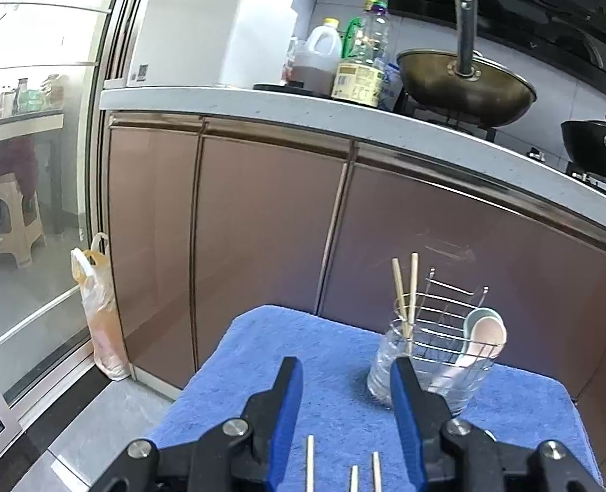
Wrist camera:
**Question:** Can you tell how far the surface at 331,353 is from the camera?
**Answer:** Approximately 18.2 in.

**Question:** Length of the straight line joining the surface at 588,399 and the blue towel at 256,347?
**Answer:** Approximately 26.5 in.

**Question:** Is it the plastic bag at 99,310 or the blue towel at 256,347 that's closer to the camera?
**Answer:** The blue towel.

